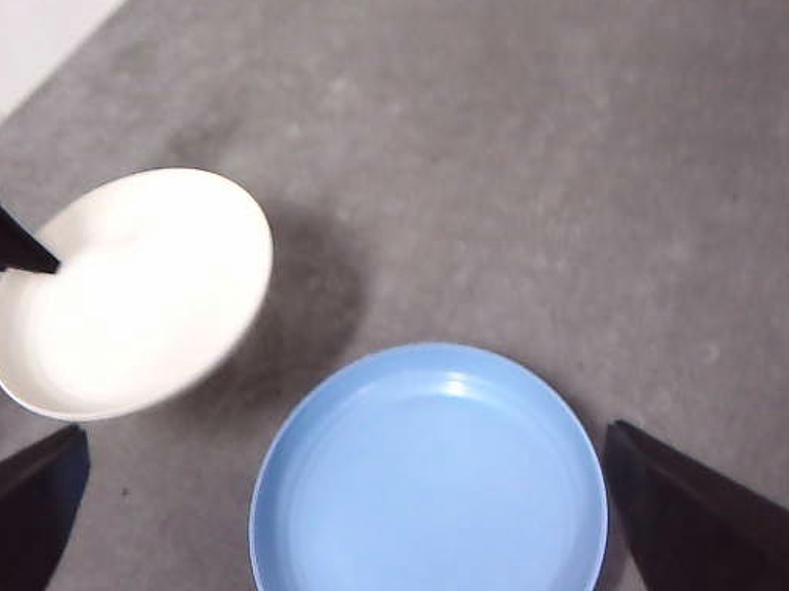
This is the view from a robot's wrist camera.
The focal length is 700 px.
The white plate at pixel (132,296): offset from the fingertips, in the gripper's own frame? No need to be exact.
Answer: Move the gripper 15 cm to the left, 12 cm down and 35 cm forward.
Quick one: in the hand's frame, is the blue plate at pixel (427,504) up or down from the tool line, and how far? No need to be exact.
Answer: The up/down move of the end effector in its own frame that lines it up with the blue plate at pixel (427,504) is 20 cm down.
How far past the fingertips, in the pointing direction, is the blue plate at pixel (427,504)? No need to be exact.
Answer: That'd be 23 cm.
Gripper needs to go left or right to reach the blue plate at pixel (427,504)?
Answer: right
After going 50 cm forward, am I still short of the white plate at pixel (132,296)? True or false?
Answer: false
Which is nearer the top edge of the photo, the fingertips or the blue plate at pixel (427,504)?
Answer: The fingertips are nearer the top of the photo than the blue plate at pixel (427,504).
